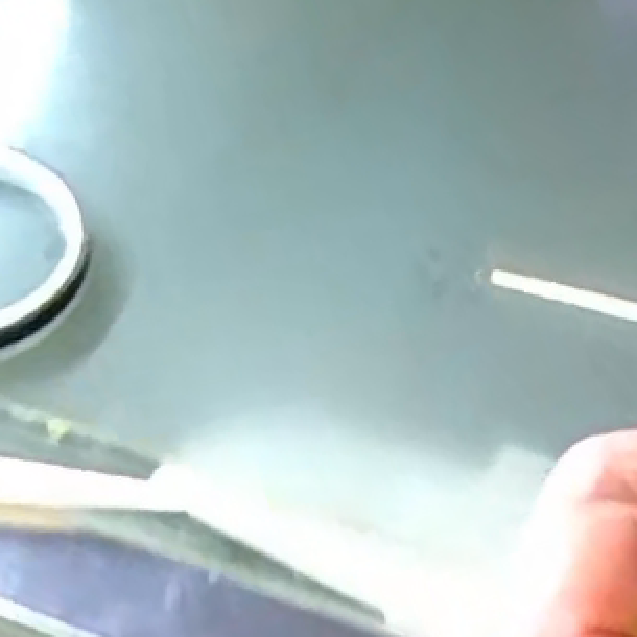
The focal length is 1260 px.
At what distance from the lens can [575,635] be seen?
0.548ft

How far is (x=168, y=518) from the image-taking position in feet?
1.012

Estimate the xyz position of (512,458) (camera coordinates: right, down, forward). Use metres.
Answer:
(0.054, 0.039, 0.354)

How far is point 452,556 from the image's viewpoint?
1.049 ft

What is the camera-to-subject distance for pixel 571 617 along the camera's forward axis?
0.552 ft

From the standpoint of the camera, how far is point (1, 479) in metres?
0.307

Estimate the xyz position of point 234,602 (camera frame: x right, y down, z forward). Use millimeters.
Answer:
(-20, 67, 294)

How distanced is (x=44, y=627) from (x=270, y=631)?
0.172 feet

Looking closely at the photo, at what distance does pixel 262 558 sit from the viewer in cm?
31.0

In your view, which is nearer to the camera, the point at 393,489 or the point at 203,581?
the point at 203,581

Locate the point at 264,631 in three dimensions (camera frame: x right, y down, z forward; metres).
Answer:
(-0.013, 0.073, 0.289)

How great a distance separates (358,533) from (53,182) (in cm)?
14.9

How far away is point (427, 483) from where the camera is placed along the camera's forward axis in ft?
1.140

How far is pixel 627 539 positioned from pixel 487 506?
0.159 m

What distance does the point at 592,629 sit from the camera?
0.549 ft

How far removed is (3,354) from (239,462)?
0.072 m

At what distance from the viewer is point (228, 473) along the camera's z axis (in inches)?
13.17

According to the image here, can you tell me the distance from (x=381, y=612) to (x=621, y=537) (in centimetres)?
13.1

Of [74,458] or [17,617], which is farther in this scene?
[74,458]

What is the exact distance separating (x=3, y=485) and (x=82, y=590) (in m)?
0.034

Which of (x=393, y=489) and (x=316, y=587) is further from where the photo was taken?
(x=393, y=489)
